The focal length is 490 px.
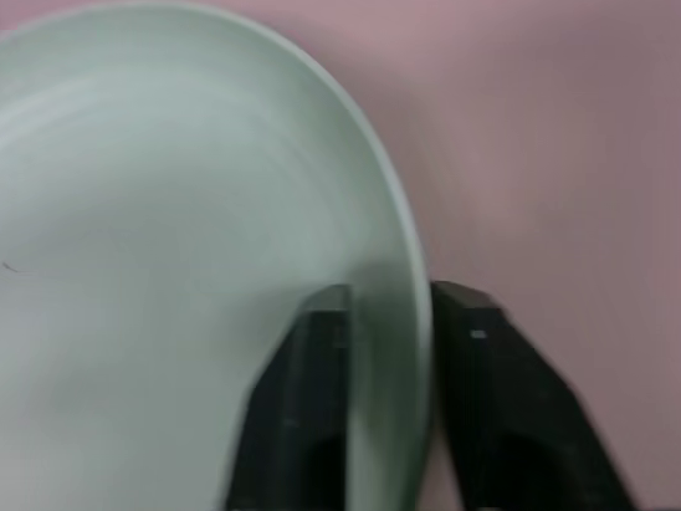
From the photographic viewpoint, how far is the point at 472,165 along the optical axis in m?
0.117

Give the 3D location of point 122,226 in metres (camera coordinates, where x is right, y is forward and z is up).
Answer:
(-0.059, 0.129, 0.008)

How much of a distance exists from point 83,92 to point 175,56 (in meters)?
0.033

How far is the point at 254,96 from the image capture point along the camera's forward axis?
4.82 inches

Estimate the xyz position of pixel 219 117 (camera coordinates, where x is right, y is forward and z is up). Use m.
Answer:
(-0.032, 0.128, 0.037)

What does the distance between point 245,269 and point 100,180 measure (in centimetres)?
5.3

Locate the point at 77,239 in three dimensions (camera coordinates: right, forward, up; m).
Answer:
(-0.072, 0.132, 0.004)

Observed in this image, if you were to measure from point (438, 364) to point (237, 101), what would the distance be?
84 mm

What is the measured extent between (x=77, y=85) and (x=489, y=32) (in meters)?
0.117

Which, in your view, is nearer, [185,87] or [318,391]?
[318,391]

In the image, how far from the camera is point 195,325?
11.7cm

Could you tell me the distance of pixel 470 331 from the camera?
7.7 cm

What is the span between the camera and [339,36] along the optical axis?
0.443ft

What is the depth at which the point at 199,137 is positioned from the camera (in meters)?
0.130

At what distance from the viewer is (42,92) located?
14.1 centimetres

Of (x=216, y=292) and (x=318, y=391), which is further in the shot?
(x=216, y=292)

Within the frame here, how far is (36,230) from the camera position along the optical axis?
13.6 centimetres

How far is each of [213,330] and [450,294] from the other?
60mm

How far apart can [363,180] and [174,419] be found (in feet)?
0.229

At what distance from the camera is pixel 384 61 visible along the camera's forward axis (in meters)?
0.130

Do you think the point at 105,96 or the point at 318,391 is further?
the point at 105,96
